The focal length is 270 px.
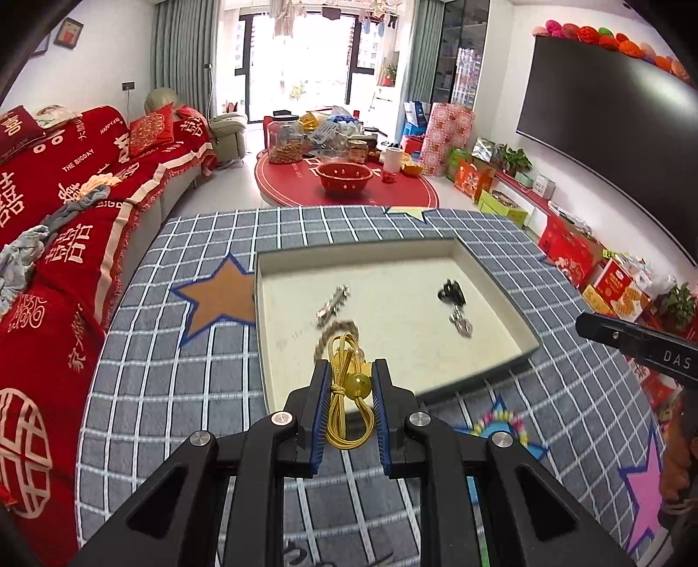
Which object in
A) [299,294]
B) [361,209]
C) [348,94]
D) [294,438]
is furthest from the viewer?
[348,94]

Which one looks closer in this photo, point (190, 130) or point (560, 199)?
point (190, 130)

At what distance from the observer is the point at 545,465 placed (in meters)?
0.175

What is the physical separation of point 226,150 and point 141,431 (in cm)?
242.9

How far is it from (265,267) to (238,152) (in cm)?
232.2

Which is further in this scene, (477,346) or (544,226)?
(544,226)

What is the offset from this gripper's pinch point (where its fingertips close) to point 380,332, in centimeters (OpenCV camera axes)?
(3.0, 0.1, 14.8)

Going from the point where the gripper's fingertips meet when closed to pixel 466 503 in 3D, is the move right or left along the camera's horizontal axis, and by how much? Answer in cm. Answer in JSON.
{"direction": "right", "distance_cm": 2.5}

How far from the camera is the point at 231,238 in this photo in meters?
0.386

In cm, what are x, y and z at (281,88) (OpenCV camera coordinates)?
(-113.9, -338.9, 326.9)

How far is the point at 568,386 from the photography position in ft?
0.788

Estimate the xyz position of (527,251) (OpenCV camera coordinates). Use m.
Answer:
(0.353, -0.094, 0.454)

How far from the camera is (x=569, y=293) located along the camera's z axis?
372mm

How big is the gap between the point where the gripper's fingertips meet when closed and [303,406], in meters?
0.049

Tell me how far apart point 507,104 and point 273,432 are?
298.2cm

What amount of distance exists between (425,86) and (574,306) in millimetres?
3386

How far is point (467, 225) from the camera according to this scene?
48.7cm

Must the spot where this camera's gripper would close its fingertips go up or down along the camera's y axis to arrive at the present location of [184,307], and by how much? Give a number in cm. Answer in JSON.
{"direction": "up", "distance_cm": 2.4}

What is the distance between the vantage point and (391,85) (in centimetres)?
317.8

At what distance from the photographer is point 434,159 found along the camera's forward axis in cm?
226.9

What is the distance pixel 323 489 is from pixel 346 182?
2.427 feet

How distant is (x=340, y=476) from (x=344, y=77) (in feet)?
16.169

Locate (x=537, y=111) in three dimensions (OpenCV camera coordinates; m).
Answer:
(1.497, -1.513, 1.385)

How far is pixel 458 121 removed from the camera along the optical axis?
6.530ft

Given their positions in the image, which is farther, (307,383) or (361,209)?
(361,209)

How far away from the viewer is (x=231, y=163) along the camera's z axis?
2.215 m

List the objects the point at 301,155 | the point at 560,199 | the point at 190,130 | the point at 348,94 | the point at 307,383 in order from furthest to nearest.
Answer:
the point at 348,94 → the point at 560,199 → the point at 190,130 → the point at 301,155 → the point at 307,383
